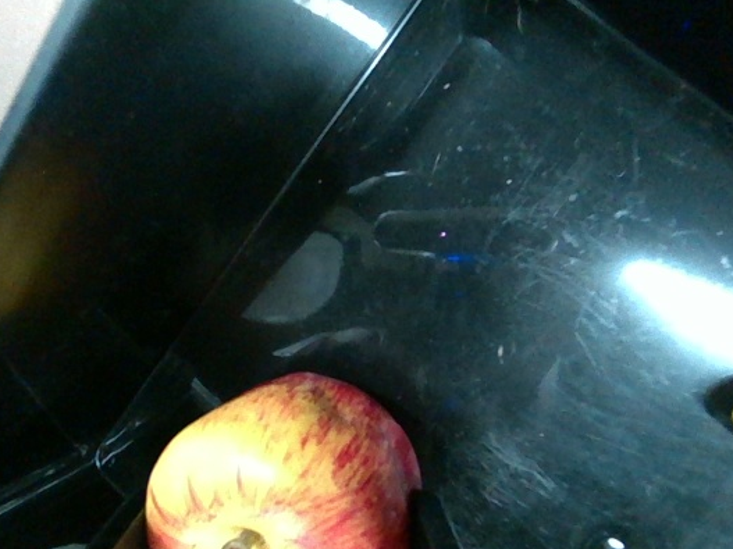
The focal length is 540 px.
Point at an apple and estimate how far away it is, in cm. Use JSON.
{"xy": [278, 514], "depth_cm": 12.0}
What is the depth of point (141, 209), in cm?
11.7
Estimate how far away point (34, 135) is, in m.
0.080
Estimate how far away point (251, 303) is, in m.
0.181
